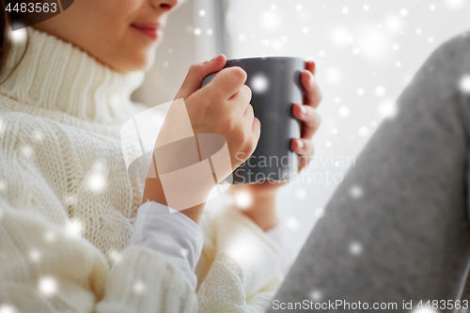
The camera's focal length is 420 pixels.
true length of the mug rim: 0.083 m
